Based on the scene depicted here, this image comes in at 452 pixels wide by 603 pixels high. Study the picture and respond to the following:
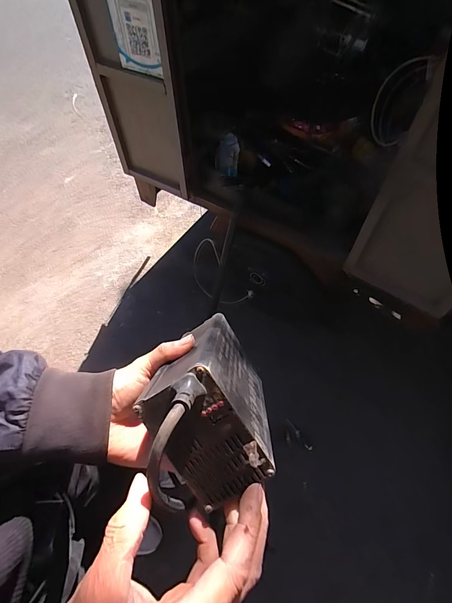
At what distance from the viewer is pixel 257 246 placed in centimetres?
128.9

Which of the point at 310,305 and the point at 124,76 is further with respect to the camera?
the point at 310,305

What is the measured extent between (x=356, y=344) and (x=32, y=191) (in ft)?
6.404

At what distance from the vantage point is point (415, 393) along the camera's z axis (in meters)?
1.381

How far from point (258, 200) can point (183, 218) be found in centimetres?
78.4

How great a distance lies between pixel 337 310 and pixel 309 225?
572 millimetres

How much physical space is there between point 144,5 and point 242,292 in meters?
1.050

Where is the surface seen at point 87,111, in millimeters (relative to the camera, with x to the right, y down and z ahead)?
(-949, -1299, 2207)

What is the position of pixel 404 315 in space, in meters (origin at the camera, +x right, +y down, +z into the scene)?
(0.790, 0.064, 1.428)

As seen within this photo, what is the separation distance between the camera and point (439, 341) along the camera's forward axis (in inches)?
53.71

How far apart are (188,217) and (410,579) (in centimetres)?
183.1

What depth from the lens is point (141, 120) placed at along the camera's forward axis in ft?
3.497

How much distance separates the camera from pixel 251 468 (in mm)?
252

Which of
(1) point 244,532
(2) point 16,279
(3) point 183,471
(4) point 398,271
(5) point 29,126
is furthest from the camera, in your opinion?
(5) point 29,126

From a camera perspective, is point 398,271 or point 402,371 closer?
point 398,271

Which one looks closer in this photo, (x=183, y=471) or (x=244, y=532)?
(x=244, y=532)

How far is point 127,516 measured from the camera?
210 mm

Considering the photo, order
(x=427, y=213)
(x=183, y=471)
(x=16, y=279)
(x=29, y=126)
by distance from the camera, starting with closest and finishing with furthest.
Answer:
(x=183, y=471) < (x=427, y=213) < (x=16, y=279) < (x=29, y=126)

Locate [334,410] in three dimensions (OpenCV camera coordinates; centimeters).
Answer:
(50.6, 50.8, 150.1)

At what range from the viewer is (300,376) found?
159.0 centimetres

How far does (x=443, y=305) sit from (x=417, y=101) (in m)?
0.534

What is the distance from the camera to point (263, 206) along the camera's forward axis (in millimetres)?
1171

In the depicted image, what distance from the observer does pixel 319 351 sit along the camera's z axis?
5.253 feet
